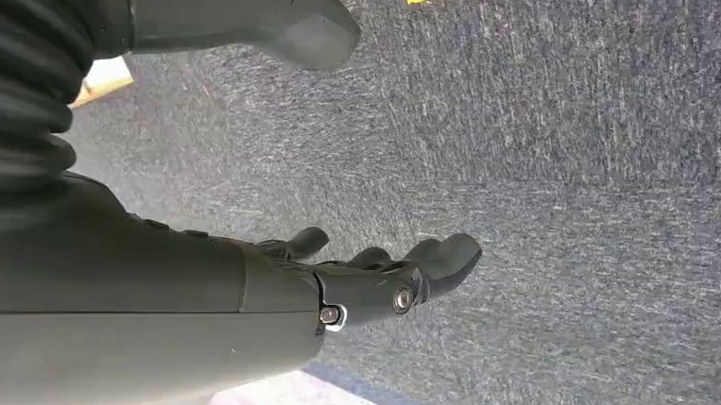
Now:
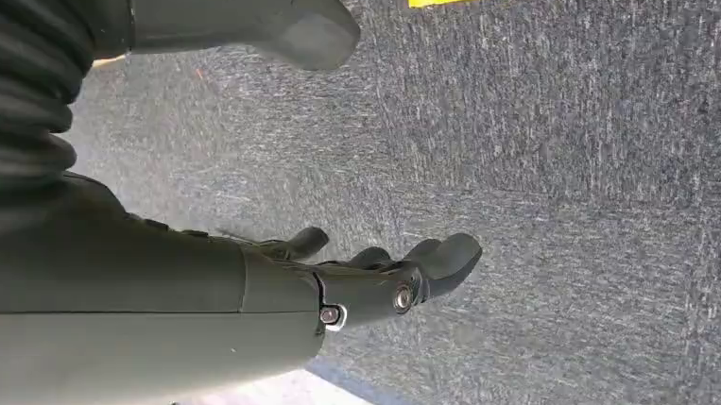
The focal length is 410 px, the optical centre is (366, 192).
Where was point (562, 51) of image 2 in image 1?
[567, 32]
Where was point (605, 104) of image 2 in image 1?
[616, 82]
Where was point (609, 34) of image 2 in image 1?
[614, 10]
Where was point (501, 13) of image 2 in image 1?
[501, 0]
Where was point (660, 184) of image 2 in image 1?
[682, 160]
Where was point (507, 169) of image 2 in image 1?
[520, 159]
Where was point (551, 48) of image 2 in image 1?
[555, 30]
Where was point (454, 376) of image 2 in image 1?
[482, 379]
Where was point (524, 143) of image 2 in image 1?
[535, 130]
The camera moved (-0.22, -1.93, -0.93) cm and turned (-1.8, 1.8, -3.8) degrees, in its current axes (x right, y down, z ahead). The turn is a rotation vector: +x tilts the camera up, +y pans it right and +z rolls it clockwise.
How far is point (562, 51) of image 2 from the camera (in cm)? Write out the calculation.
Match in image 1: (567, 32)
Lens distortion: small
Without the rotation = (567, 32) rotated by (1.8, -1.8, 3.8) degrees = (564, 33)
Shift in y = 33 - 51 = -18 px
Pixels from centre = 33 - 192 = -159 px
Depth = (focal length · move down - pixels from centre · move ahead) / shift = (410 · (-1.93) - (-159) · (-0.93)) / (-18) = (-791.3 - 147.87) / (-18) = -939.17 / (-18) = 52.2 cm
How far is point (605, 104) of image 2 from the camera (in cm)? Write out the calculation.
Match in image 1: (616, 82)
Lens distortion: small
Without the rotation = (616, 82) rotated by (1.8, -1.8, 3.8) degrees = (608, 87)
Shift in y = 87 - 104 = -17 px
Pixels from centre = 87 - 192 = -105 px
Depth = (focal length · move down - pixels from centre · move ahead) / shift = (410 · (-1.93) - (-105) · (-0.93)) / (-17) = (-791.3 - 97.65) / (-17) = -888.95 / (-17) = 52.3 cm
